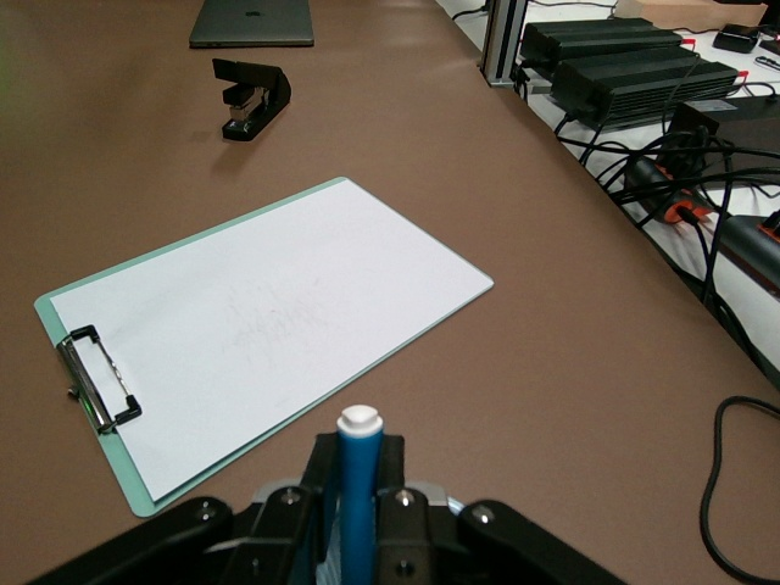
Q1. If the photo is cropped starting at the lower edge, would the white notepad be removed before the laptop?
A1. yes

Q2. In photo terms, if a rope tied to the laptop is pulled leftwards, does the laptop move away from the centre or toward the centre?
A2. away from the centre

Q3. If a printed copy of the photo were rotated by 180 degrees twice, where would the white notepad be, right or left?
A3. left

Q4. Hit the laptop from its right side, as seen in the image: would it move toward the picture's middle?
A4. no

